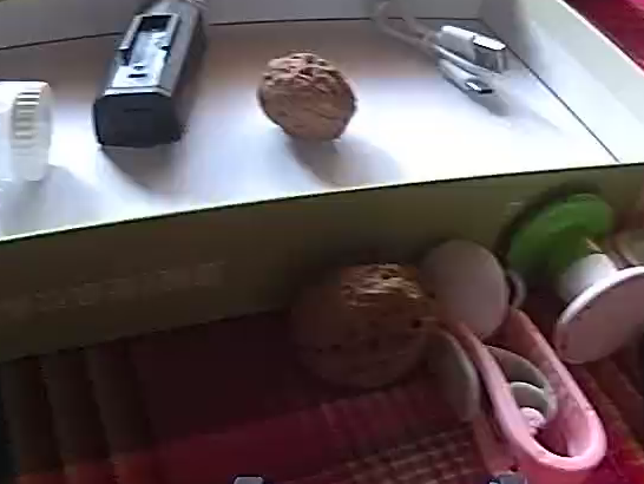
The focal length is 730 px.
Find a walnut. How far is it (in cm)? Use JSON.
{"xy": [306, 95], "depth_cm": 20.3}
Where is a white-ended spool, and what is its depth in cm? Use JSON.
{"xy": [610, 309], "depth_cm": 17.0}
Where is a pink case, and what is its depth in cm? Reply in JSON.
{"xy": [539, 416], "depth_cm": 15.2}
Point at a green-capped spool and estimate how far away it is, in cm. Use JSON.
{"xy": [557, 227], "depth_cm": 18.0}
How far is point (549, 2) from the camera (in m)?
0.266
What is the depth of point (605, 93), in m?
0.250
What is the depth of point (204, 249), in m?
0.149
